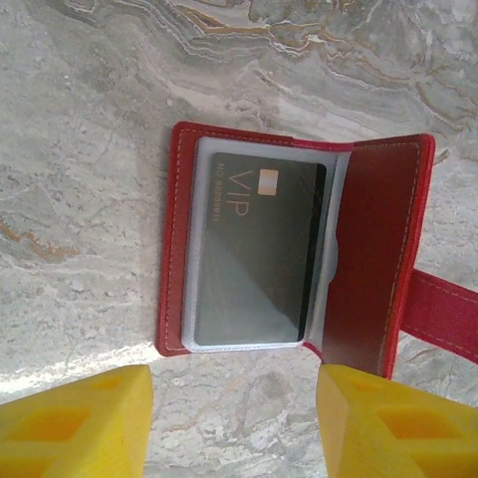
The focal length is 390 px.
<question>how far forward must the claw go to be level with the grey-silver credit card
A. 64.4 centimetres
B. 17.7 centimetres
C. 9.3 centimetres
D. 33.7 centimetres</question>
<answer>C</answer>
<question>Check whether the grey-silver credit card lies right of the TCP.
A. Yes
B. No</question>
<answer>A</answer>
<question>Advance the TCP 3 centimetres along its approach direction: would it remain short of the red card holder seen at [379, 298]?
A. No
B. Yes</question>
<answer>B</answer>
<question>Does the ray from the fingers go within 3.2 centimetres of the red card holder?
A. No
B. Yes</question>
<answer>A</answer>
